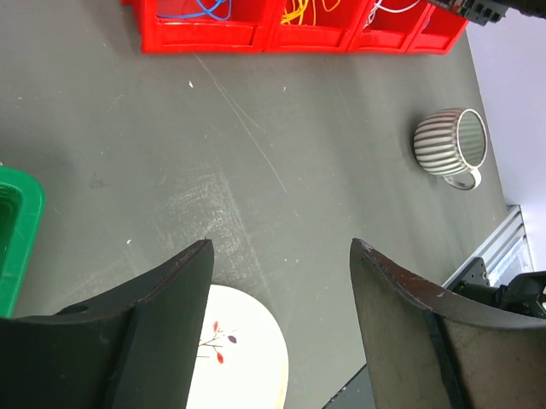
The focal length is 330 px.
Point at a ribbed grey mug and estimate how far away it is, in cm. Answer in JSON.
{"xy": [450, 140], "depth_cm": 46.1}
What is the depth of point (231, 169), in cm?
34.6
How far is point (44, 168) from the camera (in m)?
0.256
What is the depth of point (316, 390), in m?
0.399
